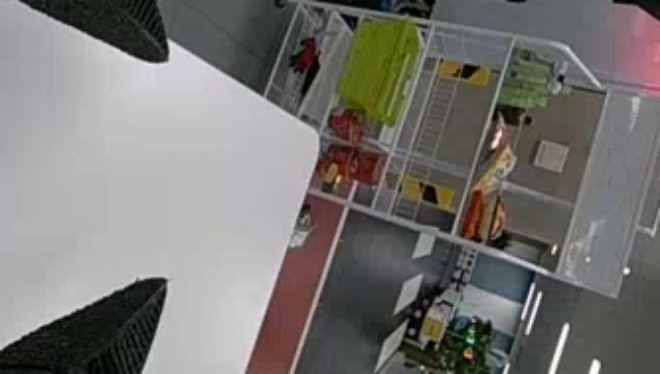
How much distance separates the camera from the spot at pixel 498,341 (cm)? -> 981
depth from camera for the spot at pixel 406,82
[cm] -> 164
Tell me how far into the scene the spot at pixel 564,210 sits, measured from the camera. [cm] -> 193
If you measured straight from the spot at pixel 117,139 to the spot at pixel 406,82 with a ruler, what would you get (cm)? -> 148
